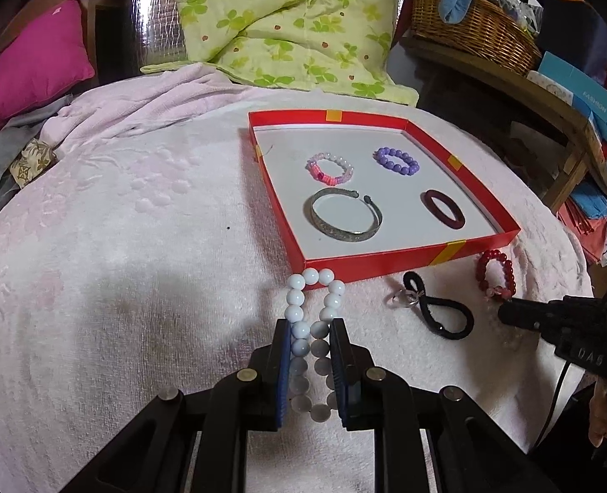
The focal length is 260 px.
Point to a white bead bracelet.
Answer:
(312,296)

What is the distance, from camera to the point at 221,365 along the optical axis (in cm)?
12.8

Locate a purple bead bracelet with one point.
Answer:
[396,161]

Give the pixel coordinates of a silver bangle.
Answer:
[345,220]

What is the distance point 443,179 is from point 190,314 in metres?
0.32

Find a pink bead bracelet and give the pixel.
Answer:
(329,169)

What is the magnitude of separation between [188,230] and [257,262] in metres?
0.07

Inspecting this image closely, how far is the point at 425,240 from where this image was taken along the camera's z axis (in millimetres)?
209

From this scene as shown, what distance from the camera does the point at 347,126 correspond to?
0.35 m

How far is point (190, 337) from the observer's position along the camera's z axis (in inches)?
5.35

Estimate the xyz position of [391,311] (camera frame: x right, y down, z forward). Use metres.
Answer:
(0.061, 0.044, 0.164)

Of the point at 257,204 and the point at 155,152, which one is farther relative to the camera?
the point at 155,152

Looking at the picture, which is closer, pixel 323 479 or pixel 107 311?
pixel 323 479

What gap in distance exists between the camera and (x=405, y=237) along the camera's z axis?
0.683ft

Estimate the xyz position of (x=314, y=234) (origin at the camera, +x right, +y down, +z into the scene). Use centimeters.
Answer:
(0.9, -0.9, 19.7)

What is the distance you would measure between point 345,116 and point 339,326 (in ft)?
1.09

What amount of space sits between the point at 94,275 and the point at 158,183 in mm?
119

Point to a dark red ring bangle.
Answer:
(442, 208)

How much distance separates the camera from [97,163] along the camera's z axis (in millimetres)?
267

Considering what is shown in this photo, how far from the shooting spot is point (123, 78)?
1.954ft

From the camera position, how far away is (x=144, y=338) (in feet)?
0.42

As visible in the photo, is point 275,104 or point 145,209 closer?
point 145,209

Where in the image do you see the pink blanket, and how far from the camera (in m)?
(119, 267), 0.160 m
